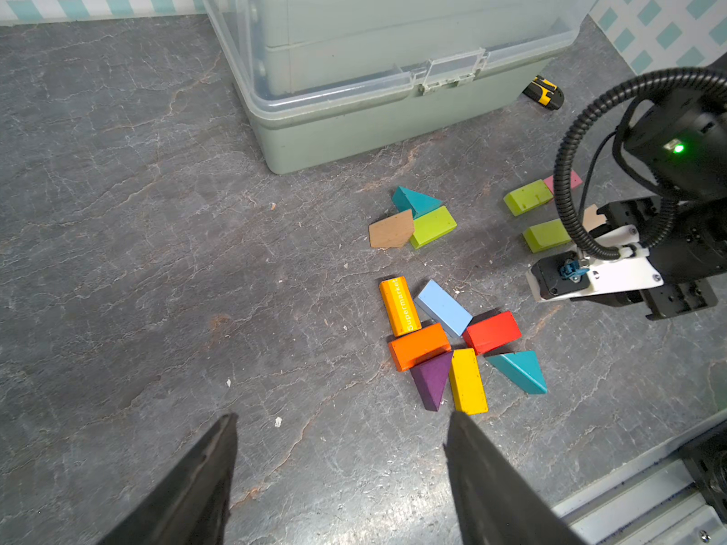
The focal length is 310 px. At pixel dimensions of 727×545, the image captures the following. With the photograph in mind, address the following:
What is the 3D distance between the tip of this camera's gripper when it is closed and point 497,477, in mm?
44

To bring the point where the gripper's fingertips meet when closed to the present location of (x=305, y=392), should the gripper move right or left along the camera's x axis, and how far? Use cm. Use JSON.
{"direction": "left", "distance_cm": 5.2}

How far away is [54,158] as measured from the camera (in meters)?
0.32

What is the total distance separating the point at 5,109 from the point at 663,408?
842 millimetres

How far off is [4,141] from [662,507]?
0.81 m

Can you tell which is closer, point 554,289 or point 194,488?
point 194,488

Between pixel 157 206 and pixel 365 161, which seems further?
pixel 365 161

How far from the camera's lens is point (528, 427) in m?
0.34

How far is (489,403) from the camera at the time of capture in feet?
1.11

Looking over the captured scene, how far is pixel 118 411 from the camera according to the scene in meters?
0.26

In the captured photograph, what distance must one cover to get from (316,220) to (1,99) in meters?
0.41

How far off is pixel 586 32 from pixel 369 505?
85.0 cm

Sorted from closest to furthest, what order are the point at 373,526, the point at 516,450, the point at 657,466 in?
the point at 373,526, the point at 516,450, the point at 657,466

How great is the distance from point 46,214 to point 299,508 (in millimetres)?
385

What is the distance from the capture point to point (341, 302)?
1.115 feet

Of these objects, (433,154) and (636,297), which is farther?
(433,154)

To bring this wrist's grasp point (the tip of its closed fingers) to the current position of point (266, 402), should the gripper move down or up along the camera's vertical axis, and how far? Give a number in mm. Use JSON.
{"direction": "down", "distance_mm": 70}

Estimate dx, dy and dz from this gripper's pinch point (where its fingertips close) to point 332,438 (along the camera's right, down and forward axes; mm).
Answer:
(-23, 101, 199)

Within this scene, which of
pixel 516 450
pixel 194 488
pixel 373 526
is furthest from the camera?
pixel 516 450

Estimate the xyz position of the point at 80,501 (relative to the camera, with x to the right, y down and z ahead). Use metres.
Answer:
(-0.236, 0.178, 0.239)

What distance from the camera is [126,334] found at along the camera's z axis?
28.4cm

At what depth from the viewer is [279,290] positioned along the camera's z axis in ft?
1.08

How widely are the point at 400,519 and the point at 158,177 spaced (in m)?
0.42

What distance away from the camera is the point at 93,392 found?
264 mm

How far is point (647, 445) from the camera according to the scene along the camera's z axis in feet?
1.18

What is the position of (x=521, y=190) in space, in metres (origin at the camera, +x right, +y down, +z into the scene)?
(0.212, -0.105, 0.429)

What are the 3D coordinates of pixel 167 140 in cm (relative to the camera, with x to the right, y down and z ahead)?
(-24.7, -15.5, 36.0)
